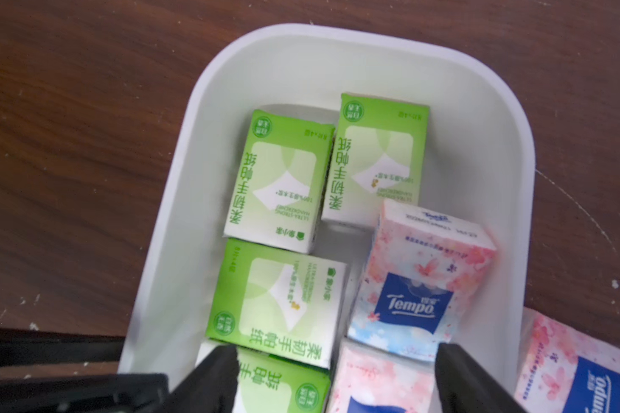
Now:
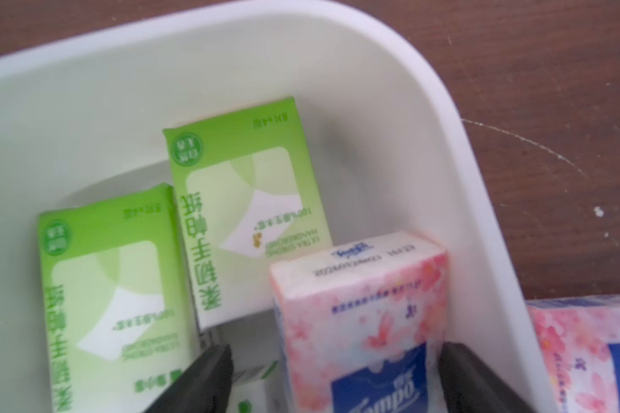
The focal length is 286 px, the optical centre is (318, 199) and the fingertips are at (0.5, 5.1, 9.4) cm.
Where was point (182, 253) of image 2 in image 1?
[328, 170]
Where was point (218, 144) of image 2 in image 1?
[373, 116]
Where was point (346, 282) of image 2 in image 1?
[420, 228]
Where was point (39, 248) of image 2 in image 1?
[249, 128]
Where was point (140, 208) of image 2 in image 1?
[315, 132]
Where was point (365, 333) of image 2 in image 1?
[418, 261]
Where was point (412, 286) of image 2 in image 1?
[459, 255]
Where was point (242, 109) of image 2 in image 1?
[395, 101]
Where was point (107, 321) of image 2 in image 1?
[274, 186]
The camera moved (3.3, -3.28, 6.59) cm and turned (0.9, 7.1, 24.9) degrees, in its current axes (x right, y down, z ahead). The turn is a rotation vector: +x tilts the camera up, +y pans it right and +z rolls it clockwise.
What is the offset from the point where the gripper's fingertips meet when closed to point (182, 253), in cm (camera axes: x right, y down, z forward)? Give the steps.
In image 1: (328, 170)
Lens distortion: small
Without the rotation = (328, 170) rotated by (-0.9, -7.1, -24.9) degrees = (281, 180)
Disparity in x = 281 - 182 = 99 px
Pixels from centre = 281 - 318 = -37 px
Depth = (focal length · move right - pixels from centre · move ahead) / disparity = (286 · 3.3 - (-37) · 6.59) / 99 = (943.8 - (-243.83)) / 99 = 1187.63 / 99 = 12.0 cm
Right of the camera ≈ -5.7 cm
Down from the camera ≈ 2.1 cm
Offset = (right, down, depth) - fingertips = (-5.7, 2.1, 12.0) - (0.5, 5.1, 9.4) = (-6.2, -3.0, 2.6) cm
Between the fingers? no
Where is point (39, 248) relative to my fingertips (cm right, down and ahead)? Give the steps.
In image 1: (249, 128)
Lens distortion: small
Without the rotation = (249, 128) rotated by (-0.9, -7.1, -24.9) degrees = (188, 174)
Disparity in x = 188 - 39 = 149 px
Pixels from centre = 188 - 318 = -130 px
Depth = (focal length · move right - pixels from centre · move ahead) / disparity = (286 · 3.3 - (-130) · 6.59) / 149 = (943.8 - (-856.7)) / 149 = 1800.5 / 149 = 12.1 cm
Right of the camera ≈ -11.9 cm
Down from the camera ≈ 1.9 cm
Offset = (right, down, depth) - fingertips = (-11.9, 1.9, 12.1) - (0.5, 5.1, 9.4) = (-12.4, -3.2, 2.7) cm
Between the fingers? no
